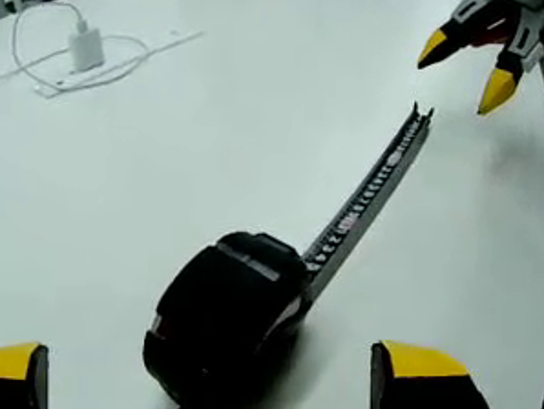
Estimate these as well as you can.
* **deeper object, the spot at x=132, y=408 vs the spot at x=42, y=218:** the spot at x=42, y=218
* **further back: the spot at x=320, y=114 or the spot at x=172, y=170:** the spot at x=320, y=114
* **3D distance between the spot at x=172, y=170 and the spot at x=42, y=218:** 122 millimeters
